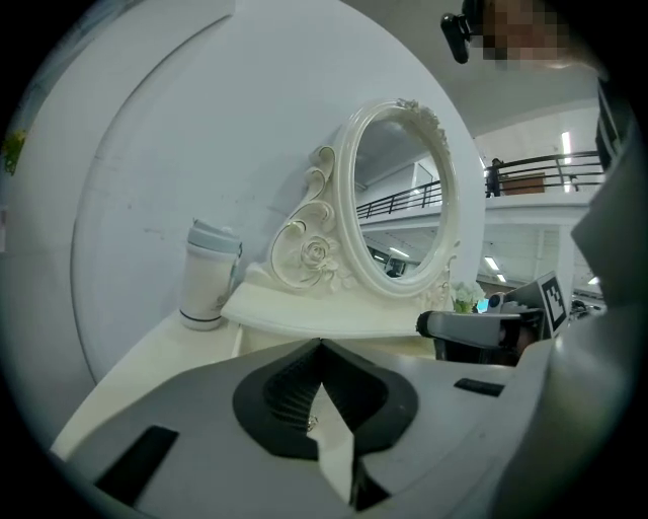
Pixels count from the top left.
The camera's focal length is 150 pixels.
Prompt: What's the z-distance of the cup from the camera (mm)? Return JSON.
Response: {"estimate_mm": 212}

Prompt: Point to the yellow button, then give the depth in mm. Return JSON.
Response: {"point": null, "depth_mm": null}

